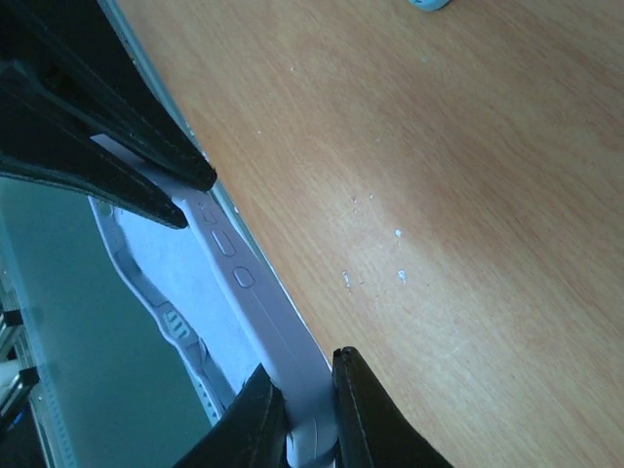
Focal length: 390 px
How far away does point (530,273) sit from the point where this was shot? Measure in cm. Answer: 22.3 centimetres.
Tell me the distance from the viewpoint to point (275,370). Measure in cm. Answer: 7.4 centimetres.
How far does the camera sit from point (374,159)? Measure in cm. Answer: 28.0 centimetres.
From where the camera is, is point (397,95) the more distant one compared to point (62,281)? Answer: No.
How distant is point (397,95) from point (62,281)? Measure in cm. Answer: 57.4 centimetres.
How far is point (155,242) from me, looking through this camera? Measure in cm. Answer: 16.2 centimetres.
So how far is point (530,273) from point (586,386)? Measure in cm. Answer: 6.6 centimetres.
